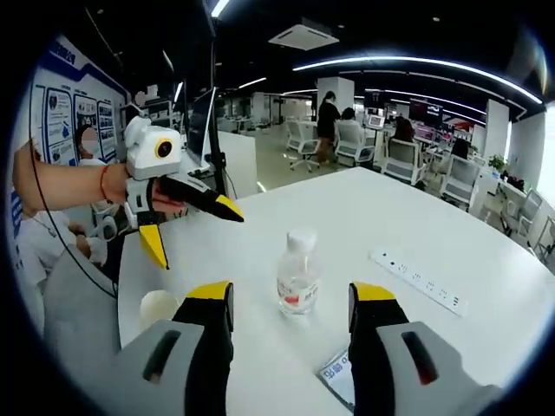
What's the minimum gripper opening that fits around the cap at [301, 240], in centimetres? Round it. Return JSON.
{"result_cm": 3}
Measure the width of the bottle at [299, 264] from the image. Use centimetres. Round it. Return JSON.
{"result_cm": 5}
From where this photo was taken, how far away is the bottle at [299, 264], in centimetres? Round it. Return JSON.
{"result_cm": 20}
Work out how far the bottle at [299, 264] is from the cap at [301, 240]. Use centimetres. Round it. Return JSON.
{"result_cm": 3}
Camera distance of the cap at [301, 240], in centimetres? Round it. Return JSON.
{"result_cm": 19}
